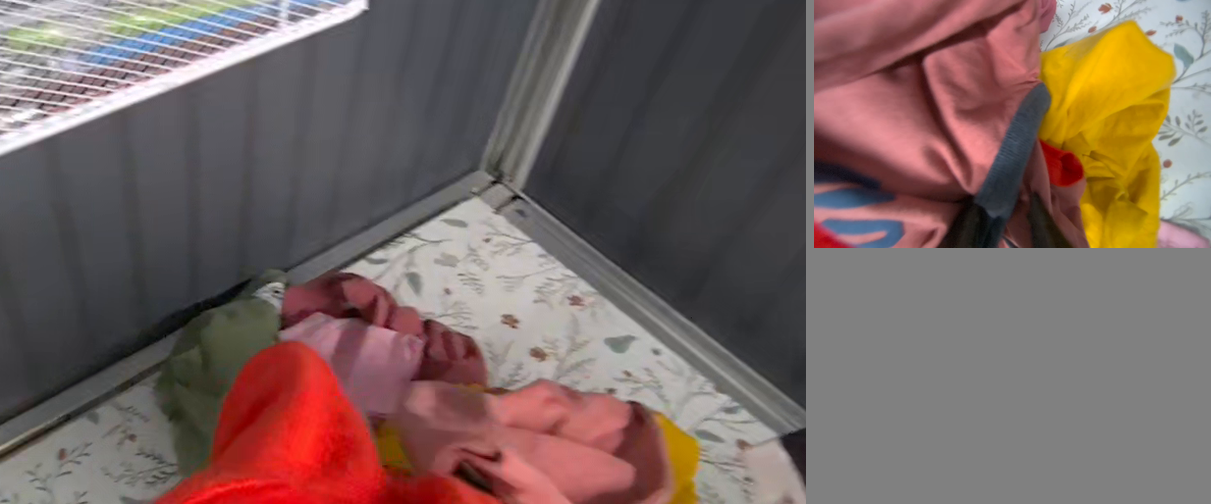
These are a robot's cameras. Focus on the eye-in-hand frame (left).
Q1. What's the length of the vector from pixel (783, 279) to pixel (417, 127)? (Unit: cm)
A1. about 34.9 centimetres

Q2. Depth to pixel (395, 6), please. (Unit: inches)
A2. about 23.9 inches

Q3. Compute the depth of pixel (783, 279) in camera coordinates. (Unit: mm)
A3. about 756 millimetres

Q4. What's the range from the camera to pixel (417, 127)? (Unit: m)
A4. about 0.749 metres

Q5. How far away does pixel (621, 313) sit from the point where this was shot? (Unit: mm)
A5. about 763 millimetres

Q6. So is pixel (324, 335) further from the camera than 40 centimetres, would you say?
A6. yep

